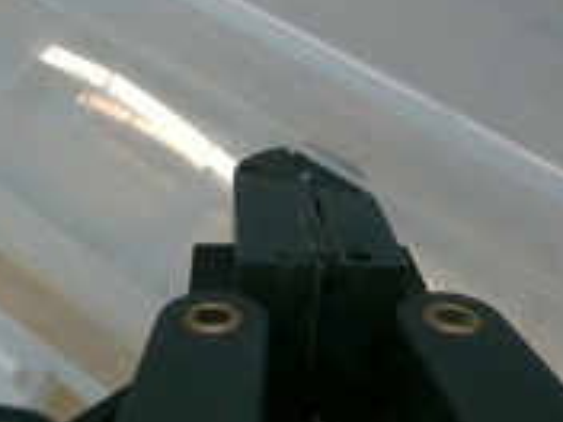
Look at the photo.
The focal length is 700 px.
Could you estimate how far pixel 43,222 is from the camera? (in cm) 29.3 centimetres
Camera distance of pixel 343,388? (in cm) 8.6 centimetres
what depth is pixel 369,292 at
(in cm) 8.5 centimetres
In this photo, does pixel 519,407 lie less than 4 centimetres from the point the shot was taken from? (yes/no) no
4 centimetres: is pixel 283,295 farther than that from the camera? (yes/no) yes
